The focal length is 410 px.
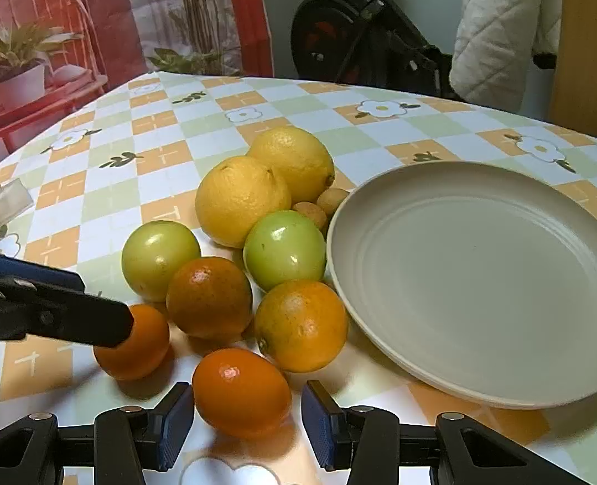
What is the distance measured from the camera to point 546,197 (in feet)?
0.85

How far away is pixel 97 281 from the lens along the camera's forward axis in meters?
0.26

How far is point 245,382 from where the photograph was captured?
0.472ft

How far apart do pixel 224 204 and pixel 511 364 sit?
0.18 metres

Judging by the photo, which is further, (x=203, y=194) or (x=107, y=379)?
(x=203, y=194)

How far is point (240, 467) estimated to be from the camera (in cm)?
15.9

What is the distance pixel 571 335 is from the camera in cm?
18.9

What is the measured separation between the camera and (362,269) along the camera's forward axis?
0.24 m

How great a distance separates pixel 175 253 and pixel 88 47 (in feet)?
3.03

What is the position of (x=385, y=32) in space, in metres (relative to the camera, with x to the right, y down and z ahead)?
(0.275, -0.634, 1.114)

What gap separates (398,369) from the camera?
0.19 meters

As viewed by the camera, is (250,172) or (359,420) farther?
(250,172)

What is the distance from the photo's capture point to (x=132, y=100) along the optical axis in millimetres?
557

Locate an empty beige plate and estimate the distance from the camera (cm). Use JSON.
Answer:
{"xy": [488, 283], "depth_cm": 22.6}

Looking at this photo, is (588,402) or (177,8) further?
(177,8)

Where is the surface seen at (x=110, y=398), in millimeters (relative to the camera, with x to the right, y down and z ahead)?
(-97, 80, 187)

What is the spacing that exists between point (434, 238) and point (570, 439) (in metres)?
0.15

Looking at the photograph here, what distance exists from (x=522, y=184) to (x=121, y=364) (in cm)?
28.6
